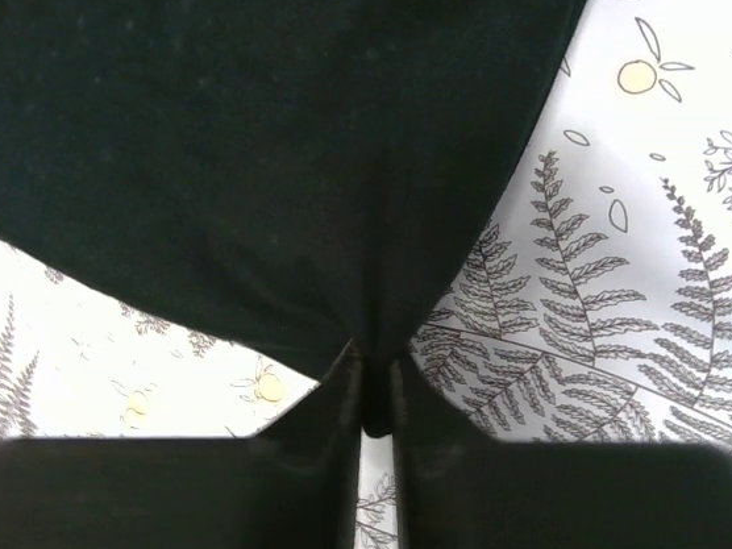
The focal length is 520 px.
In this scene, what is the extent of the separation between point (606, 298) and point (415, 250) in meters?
0.052

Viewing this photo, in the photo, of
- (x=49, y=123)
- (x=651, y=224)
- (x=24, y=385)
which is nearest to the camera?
(x=651, y=224)

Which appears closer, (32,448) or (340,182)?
(32,448)

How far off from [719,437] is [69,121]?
23.2cm

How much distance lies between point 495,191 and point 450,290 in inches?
1.18

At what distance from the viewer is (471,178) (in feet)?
0.458

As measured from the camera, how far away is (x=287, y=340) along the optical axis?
0.166 m

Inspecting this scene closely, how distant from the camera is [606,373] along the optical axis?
0.131 meters

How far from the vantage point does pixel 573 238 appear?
13.2cm

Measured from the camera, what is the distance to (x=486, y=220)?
14.0cm

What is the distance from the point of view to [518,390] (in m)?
0.140

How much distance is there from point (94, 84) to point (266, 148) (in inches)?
3.05

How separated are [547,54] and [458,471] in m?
0.125

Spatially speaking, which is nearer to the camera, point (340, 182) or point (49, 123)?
point (340, 182)

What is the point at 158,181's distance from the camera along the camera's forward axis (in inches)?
7.20

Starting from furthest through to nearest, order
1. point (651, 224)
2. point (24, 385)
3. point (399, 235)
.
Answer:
point (24, 385)
point (399, 235)
point (651, 224)

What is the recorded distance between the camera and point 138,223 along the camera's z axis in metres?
0.187

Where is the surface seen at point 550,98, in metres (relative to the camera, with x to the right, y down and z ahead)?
(0.048, -0.045, 0.132)

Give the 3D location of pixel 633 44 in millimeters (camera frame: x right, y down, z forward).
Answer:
(65, -56, 123)

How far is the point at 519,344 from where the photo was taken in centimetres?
13.9

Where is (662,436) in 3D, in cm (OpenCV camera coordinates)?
(7.5, 4.1, 12.6)

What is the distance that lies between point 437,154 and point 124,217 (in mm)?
118

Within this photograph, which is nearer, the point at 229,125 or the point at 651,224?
the point at 651,224
